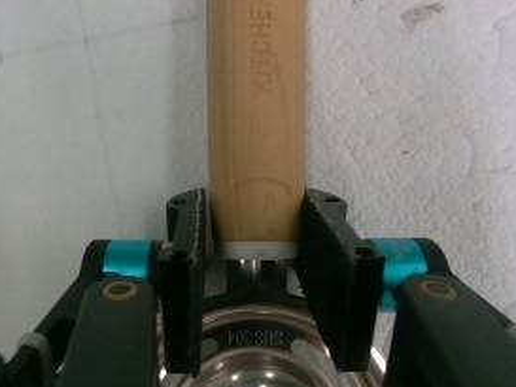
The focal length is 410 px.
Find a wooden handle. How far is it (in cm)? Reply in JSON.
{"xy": [256, 10], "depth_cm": 8.2}
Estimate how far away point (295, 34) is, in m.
0.082
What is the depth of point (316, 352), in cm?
8.8
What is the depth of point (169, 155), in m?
0.108
